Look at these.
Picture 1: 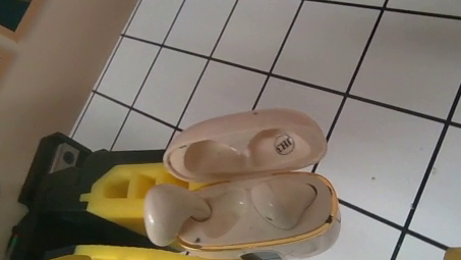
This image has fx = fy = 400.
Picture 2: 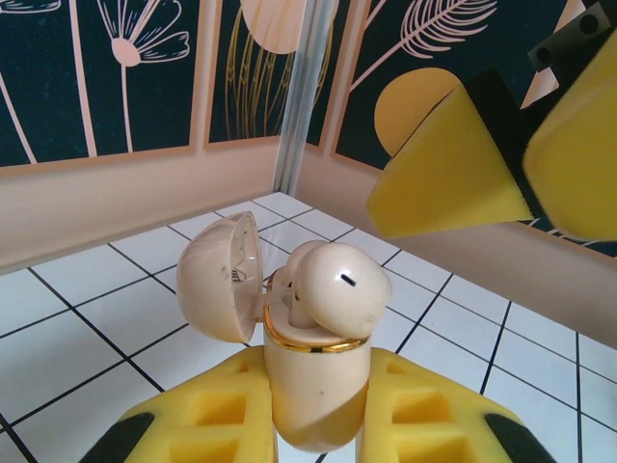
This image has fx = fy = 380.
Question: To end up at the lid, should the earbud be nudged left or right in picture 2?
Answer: left

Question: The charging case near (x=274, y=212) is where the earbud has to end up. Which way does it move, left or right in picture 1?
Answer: right

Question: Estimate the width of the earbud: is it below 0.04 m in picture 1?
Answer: Yes

